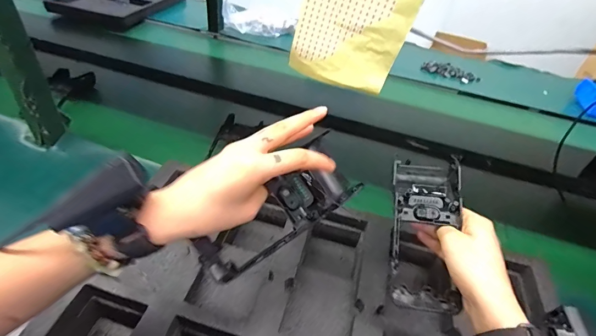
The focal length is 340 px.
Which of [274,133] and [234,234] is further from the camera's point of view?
[234,234]

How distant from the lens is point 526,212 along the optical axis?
76.3 centimetres

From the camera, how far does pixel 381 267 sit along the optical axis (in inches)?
17.37

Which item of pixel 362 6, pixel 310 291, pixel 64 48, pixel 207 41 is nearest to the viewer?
pixel 362 6

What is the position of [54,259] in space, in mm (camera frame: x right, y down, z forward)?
(-191, 71, 269)

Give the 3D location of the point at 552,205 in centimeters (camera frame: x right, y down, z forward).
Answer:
(54.4, 7.9, 73.3)

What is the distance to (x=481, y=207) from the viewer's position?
0.811 m

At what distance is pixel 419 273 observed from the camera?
1.693 ft

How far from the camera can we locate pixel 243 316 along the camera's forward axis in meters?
0.414

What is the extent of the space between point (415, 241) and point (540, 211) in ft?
1.377

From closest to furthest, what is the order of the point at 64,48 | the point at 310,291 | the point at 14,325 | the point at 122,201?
the point at 122,201 → the point at 14,325 → the point at 310,291 → the point at 64,48

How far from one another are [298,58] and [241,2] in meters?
0.949

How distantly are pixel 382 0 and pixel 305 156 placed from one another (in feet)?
0.668

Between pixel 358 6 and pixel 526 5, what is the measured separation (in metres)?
2.019

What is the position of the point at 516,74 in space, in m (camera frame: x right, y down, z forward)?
(0.770, -0.331, 1.212)

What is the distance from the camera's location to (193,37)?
117.2cm

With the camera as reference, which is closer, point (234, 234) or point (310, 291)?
point (310, 291)

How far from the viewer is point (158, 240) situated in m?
0.283

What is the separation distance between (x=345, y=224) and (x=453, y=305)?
8.12 inches

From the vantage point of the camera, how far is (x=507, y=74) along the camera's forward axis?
1.209 metres

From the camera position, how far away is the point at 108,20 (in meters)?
1.174

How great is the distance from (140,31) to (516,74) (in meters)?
1.319
